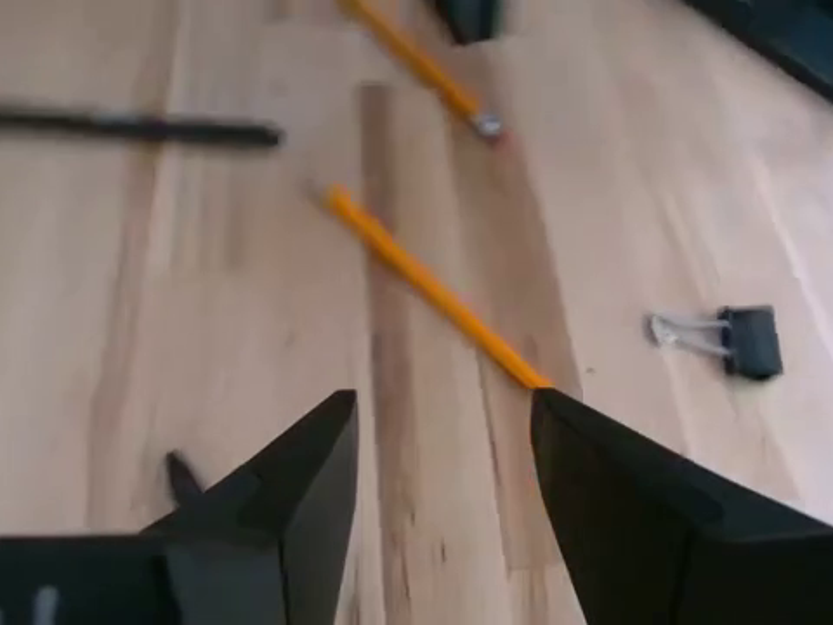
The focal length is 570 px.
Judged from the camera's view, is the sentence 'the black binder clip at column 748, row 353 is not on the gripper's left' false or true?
true

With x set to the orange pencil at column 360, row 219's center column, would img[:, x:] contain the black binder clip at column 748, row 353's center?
yes

